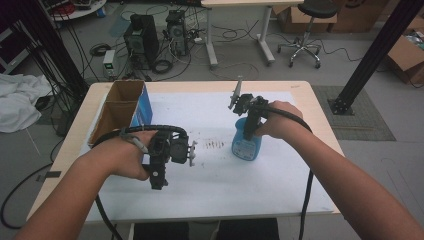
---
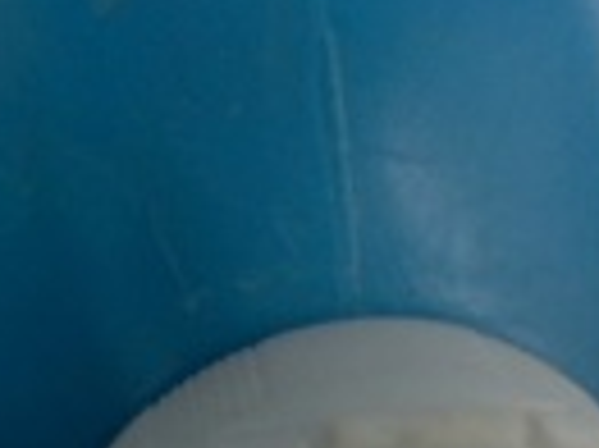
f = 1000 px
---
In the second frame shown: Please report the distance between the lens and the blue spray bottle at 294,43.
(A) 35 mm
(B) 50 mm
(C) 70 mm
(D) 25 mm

(C) 70 mm

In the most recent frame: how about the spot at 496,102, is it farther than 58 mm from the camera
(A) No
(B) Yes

(B) Yes

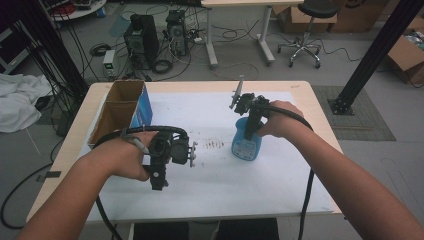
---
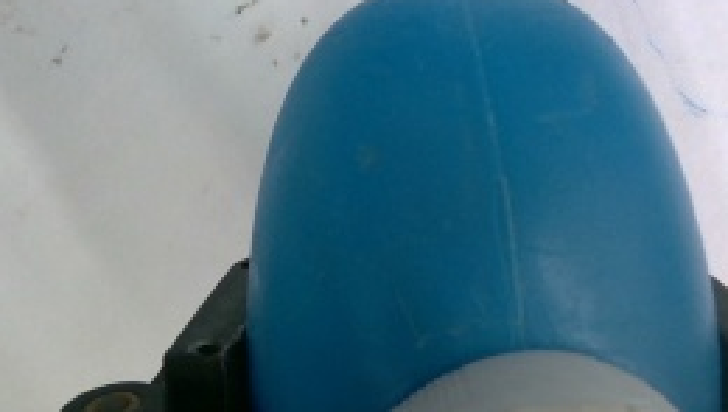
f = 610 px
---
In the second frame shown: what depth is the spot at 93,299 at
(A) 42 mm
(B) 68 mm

(B) 68 mm

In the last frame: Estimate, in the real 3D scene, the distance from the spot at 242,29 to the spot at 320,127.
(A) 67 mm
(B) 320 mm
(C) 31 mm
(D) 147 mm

(D) 147 mm

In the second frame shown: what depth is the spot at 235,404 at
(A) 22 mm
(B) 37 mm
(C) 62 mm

(C) 62 mm

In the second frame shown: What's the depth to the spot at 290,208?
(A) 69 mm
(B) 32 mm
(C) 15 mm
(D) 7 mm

(A) 69 mm

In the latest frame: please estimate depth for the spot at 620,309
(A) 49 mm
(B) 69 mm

(B) 69 mm

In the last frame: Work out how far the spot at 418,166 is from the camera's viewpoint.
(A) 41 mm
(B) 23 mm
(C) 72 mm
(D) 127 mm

(C) 72 mm

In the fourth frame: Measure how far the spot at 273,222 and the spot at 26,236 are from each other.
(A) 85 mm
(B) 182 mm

(B) 182 mm

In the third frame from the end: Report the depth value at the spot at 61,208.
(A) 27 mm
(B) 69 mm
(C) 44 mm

(B) 69 mm

